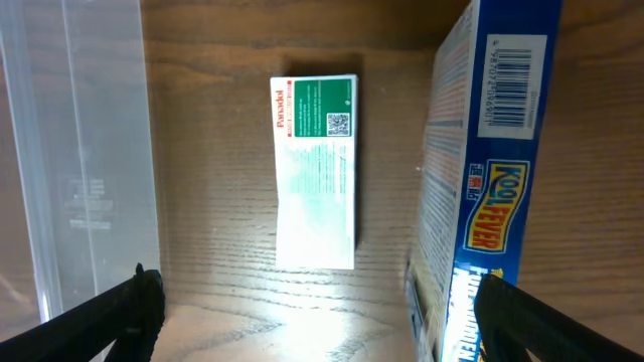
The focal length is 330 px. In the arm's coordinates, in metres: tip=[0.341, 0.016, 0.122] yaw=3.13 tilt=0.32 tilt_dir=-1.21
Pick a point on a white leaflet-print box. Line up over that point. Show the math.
White leaflet-print box: pixel (314, 101)
Going straight down, the gripper lands at: (340, 213)
Gap right in the image: about -0.016 m
Gap up in the image: about 0.068 m
Image right, in the arm's axes = (cos(yaw), sin(yaw)) = (cos(3.13), sin(3.13)) = (-1.000, 0.012)
Image up, in the arm's axes = (-sin(yaw), cos(yaw)) = (-0.012, -1.000)
Move = gap right * image right + gap up * image up = -0.016 * (-1.000, 0.012) + 0.068 * (-0.012, -1.000) = (0.015, -0.068) m
Target = tip + move = (0.341, 0.016) + (0.015, -0.068) = (0.356, -0.052) m
Length of the move = sqrt(0.015^2 + (-0.068)^2) = 0.070 m
Lined up to begin with (within 0.02 m)? 0.070 >= 0.02, so no
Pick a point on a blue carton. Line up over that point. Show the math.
Blue carton: pixel (493, 61)
Going straight down, the gripper lands at: (340, 213)
Gap right in the image: about 0.054 m
Gap up in the image: about 0.072 m
Image right, in the arm's axes = (cos(yaw), sin(yaw)) = (cos(3.13), sin(3.13)) = (-1.000, 0.012)
Image up, in the arm's axes = (-sin(yaw), cos(yaw)) = (-0.012, -1.000)
Move = gap right * image right + gap up * image up = 0.054 * (-1.000, 0.012) + 0.072 * (-0.012, -1.000) = (-0.055, -0.071) m
Target = tip + move = (0.341, 0.016) + (-0.055, -0.071) = (0.286, -0.055) m
Length of the move = sqrt((-0.055)^2 + (-0.071)^2) = 0.090 m
Lined up to begin with (within 0.02 m)? 0.090 >= 0.02, so no
